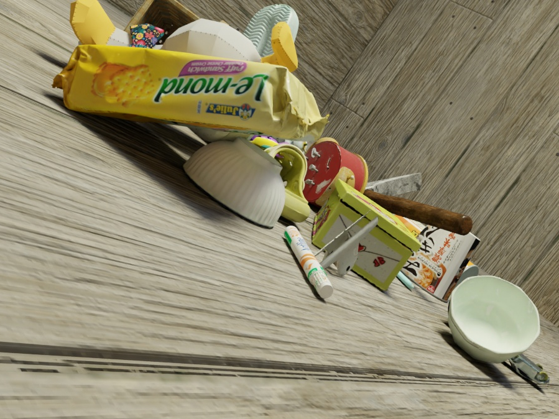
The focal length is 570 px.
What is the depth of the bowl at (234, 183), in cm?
62.7
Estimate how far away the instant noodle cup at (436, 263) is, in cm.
100.7
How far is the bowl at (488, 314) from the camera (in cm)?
73.4
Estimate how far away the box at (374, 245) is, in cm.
80.7
